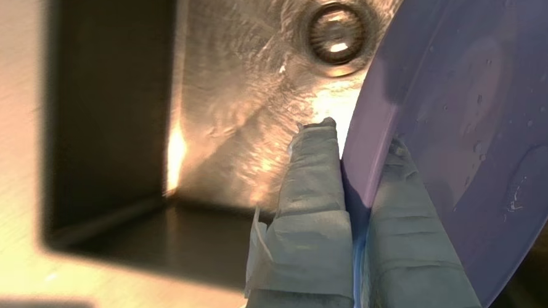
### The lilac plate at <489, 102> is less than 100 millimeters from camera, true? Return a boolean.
False

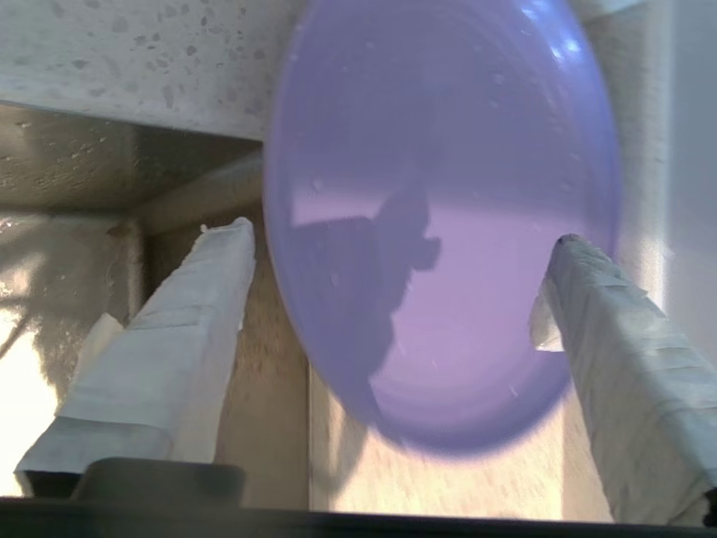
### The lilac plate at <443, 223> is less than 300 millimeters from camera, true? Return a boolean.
True

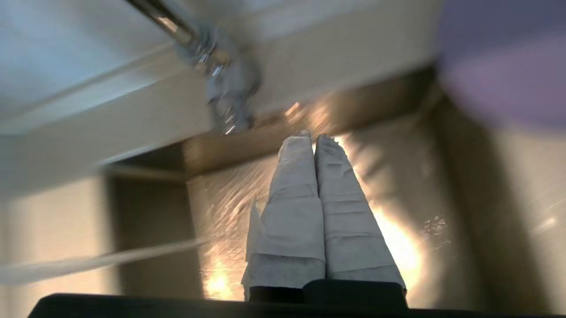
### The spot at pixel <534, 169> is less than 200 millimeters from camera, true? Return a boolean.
False

